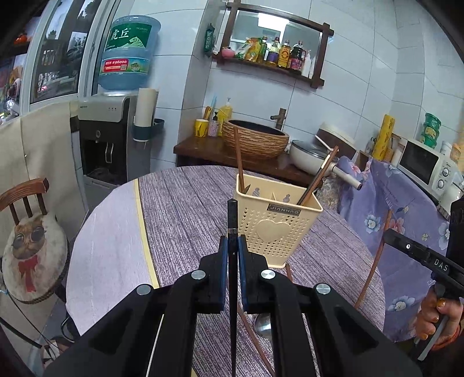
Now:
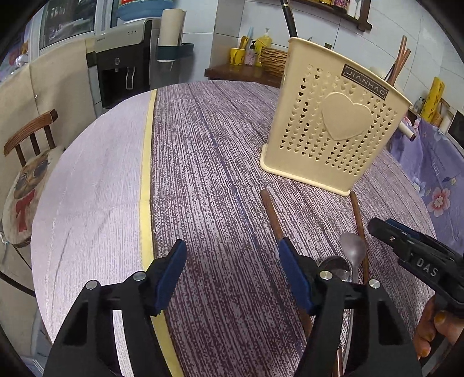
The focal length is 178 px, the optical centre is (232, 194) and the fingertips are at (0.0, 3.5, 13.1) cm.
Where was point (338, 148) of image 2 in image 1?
[270, 245]
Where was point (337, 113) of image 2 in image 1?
[265, 230]
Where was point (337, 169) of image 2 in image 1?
[271, 255]
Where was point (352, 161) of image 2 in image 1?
[281, 250]
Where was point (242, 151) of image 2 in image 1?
[209, 247]
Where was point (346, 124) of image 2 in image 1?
[273, 233]
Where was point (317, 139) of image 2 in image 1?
[255, 242]
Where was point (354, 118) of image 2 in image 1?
[277, 230]
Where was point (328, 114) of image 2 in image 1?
[260, 231]
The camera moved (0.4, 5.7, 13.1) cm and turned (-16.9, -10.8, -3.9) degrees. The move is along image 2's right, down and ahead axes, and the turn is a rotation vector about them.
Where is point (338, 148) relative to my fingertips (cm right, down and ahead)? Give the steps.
Same point in image 1: (270, 245)
Lens distortion: too large to triangulate
Depth ≈ 16.1 cm
Right of the camera ≈ 11.3 cm
Down from the camera ≈ -4.9 cm
From the fingertips = (right, down, depth) − fingertips = (11.3, -4.9, 16.1) − (0.0, 3.5, 13.1) = (11.3, -8.4, 3.0) cm
Between the fingers? no
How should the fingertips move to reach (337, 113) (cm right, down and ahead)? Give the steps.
Same point in image 1: (265, 230)
Lens distortion: too large to triangulate
Depth ≈ 13.3 cm
Right of the camera ≈ 9.8 cm
Down from the camera ≈ -7.6 cm
From the fingertips = (right, down, depth) − fingertips = (9.8, -7.6, 13.3) − (0.0, 3.5, 13.1) = (9.8, -11.1, 0.2) cm
Between the fingers? no
